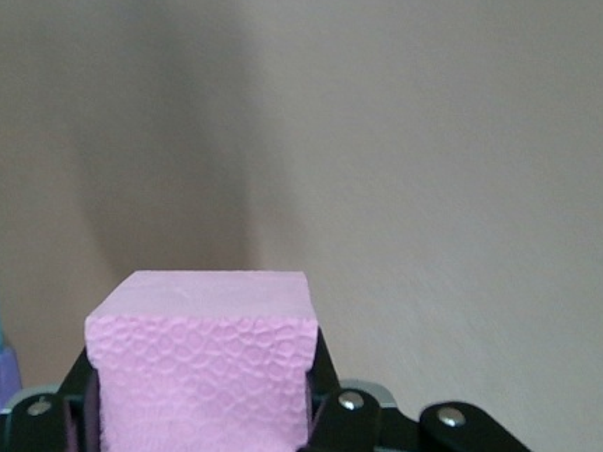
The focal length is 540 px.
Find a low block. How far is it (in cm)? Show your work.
Position in the image: (202, 356)
Opposite edges: (101, 379), (305, 379)
Apparent span = 305 - 101 = 204 px
Physical span: about 5.0 cm
Depth = focal length * physical span / apparent span = 540 * 5.0 / 204 = 13.2 cm
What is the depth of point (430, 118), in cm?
25.7
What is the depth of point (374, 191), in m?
0.257
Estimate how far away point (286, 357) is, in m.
0.132
